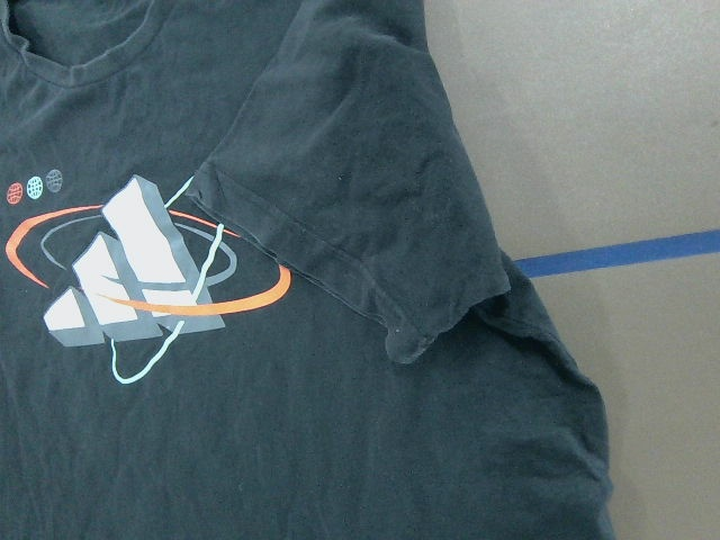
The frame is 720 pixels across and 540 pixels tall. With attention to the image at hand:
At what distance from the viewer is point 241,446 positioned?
31.9cm

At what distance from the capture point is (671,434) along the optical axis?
23.3 centimetres

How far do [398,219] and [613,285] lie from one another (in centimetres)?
10.7

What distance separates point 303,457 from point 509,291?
0.500ft

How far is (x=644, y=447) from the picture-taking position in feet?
0.778

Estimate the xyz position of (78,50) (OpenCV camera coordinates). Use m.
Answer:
(-0.212, -0.163, 0.388)

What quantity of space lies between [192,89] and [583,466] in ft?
1.046

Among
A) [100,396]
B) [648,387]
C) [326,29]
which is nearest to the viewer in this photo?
[648,387]

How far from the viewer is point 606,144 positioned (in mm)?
247

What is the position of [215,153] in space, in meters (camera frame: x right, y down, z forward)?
(-0.092, -0.073, 0.329)

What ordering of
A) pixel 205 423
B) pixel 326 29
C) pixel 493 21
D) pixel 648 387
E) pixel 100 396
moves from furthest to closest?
pixel 100 396
pixel 205 423
pixel 326 29
pixel 493 21
pixel 648 387

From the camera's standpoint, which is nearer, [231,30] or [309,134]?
[309,134]

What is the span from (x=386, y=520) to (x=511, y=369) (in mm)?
107

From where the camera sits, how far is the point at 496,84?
0.884 feet

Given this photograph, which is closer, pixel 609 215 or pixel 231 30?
pixel 609 215

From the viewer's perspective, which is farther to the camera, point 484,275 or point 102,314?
point 102,314

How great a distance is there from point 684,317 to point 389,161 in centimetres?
15.7

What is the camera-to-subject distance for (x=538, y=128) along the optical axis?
260 mm

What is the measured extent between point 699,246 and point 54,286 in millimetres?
416

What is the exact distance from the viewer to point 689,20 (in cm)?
23.5

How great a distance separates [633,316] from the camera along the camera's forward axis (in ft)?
0.790

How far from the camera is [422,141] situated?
0.261m

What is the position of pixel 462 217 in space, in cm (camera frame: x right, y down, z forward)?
(4.8, -2.4, 24.7)
